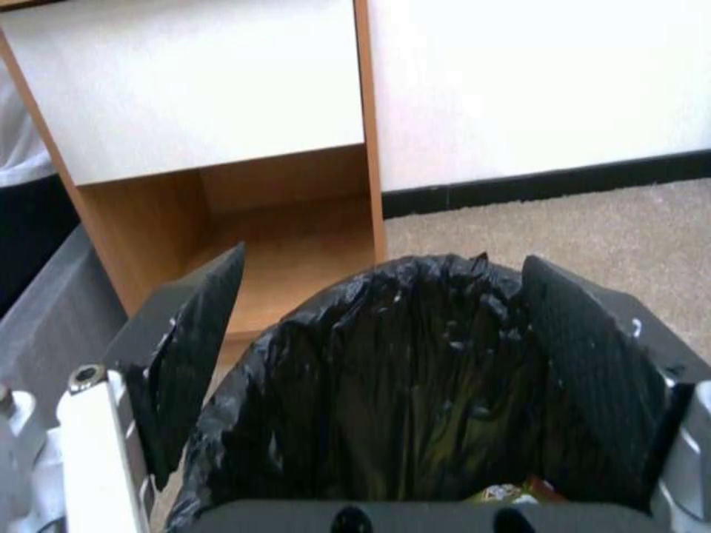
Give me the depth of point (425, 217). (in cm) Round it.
about 80cm
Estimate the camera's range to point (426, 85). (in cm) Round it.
about 67cm
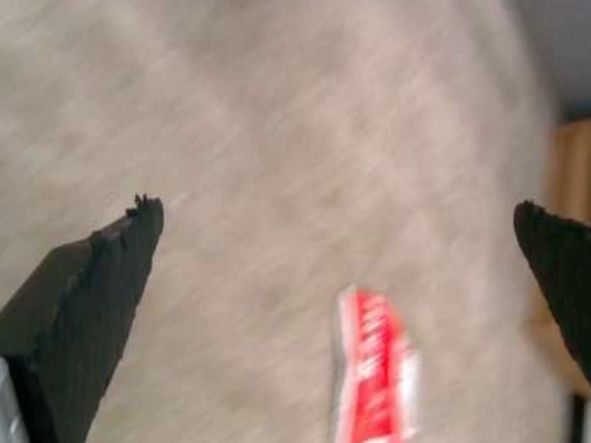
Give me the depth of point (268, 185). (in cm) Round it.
about 37cm
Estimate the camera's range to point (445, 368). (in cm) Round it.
about 54cm
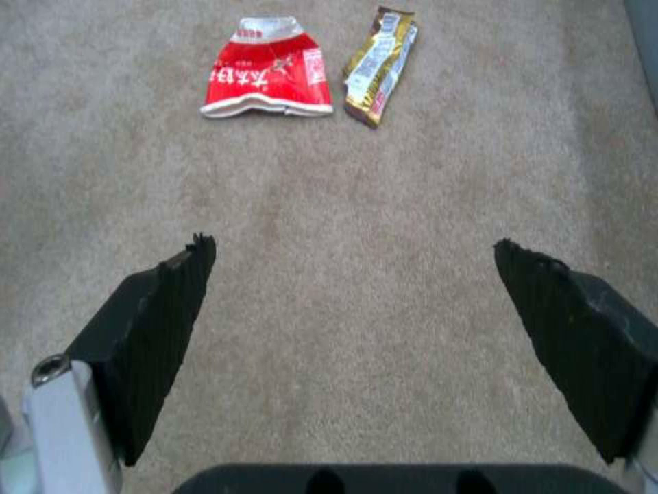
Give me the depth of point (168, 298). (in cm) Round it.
about 9cm
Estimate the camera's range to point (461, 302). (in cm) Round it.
about 30cm
